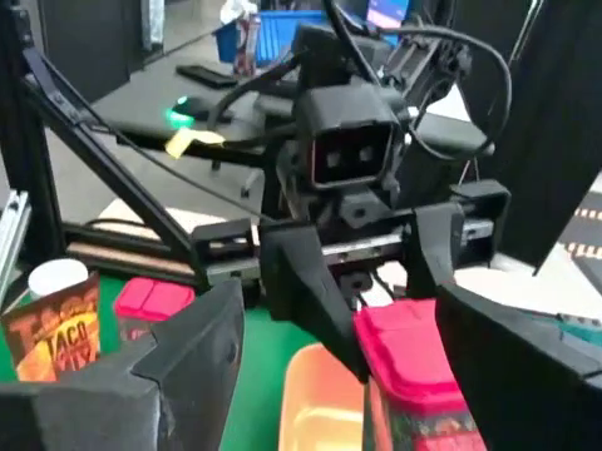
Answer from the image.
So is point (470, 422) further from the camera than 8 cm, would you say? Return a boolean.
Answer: true
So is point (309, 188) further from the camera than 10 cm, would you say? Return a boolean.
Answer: true
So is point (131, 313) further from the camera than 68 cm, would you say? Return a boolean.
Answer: false
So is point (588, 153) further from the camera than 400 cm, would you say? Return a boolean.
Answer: false
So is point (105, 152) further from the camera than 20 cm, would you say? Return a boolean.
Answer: true
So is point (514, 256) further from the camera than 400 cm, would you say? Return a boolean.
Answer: false
